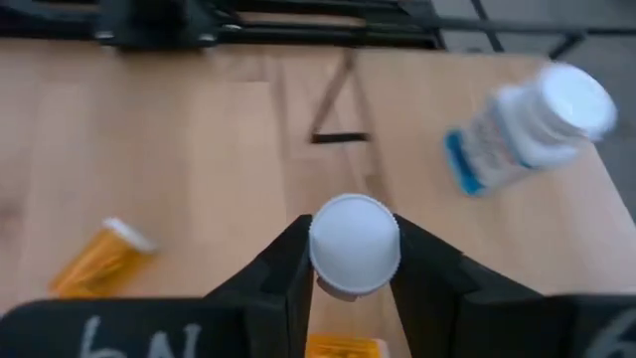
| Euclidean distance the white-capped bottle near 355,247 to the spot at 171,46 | 37 cm |
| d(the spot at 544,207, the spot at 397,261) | 21 cm |
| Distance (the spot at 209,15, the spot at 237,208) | 23 cm |
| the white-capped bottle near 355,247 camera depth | 9 cm |
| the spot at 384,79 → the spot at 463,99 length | 7 cm |
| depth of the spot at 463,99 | 25 cm |
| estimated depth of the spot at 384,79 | 24 cm |
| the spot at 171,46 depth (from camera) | 36 cm |
